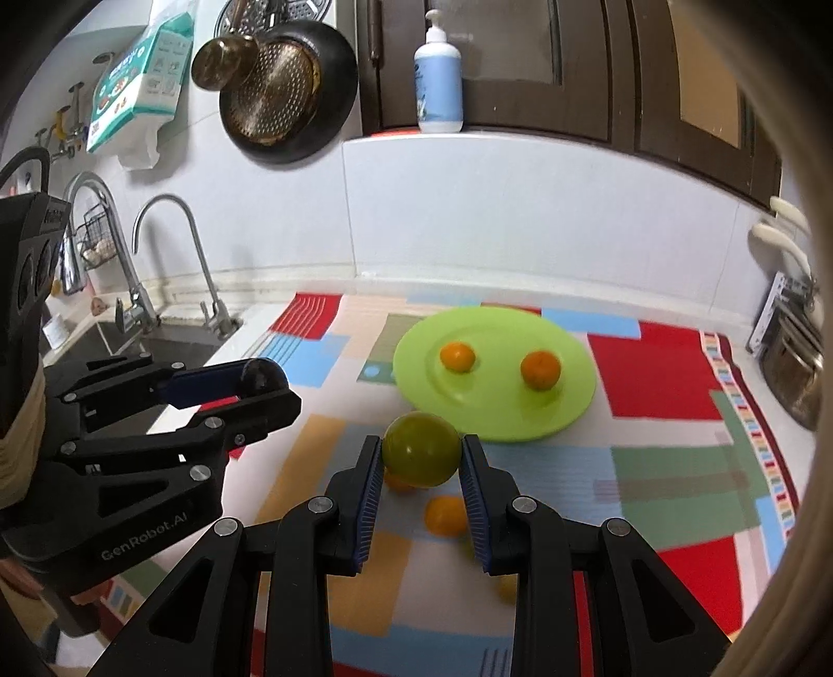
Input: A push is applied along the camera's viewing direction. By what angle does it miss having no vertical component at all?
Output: 35 deg
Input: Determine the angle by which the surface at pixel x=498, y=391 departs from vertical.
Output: 89 deg
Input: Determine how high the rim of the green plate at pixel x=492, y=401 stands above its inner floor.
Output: 15 mm
